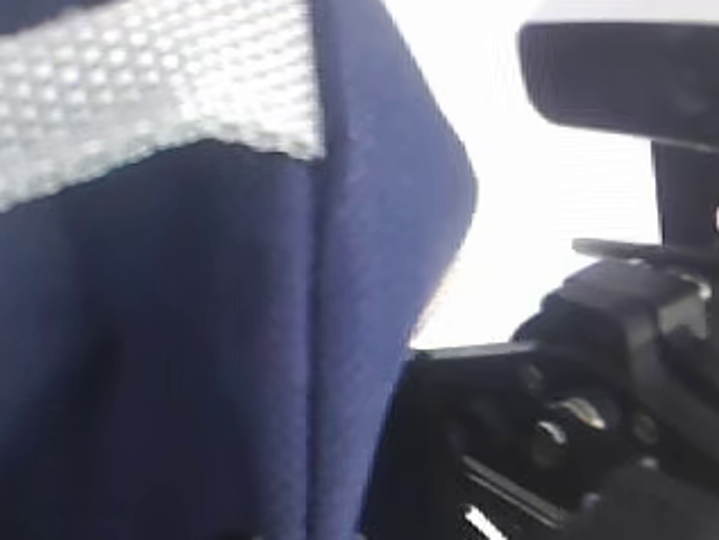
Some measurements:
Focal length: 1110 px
In terms of distance to the camera, which is greater: the point at 454,32 or the point at 336,452?
[A] the point at 336,452 [B] the point at 454,32
B
Give me the range from the camera to the point at 241,536.
[A] 6.2 cm [B] 11.2 cm
B
Not the pixel distance, the real one: how far is the point at 538,207 from the point at 241,536?
[A] 128.8 cm [B] 29.0 cm [C] 61.1 cm
C
What's the distance to the point at 538,207 from the camera position?
[A] 7.7 cm [B] 70.7 cm [C] 33.7 cm [D] 16.1 cm
B
